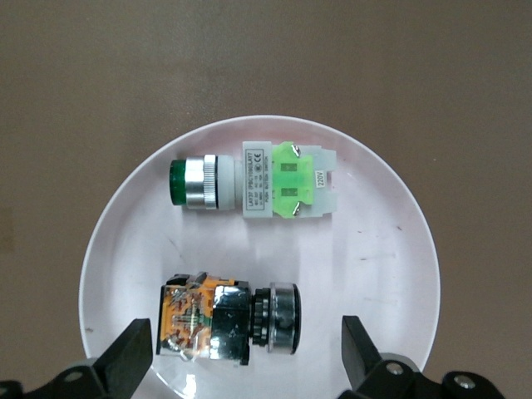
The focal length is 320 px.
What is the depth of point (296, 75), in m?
0.186
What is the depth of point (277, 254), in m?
0.183
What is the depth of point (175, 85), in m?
0.178
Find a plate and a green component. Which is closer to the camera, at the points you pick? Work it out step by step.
Plate: pixel (362, 261), depth ≈ 18.8 cm
Green component: pixel (293, 178), depth ≈ 15.7 cm
Comparison: 15.7 < 18.8
Closer: green component
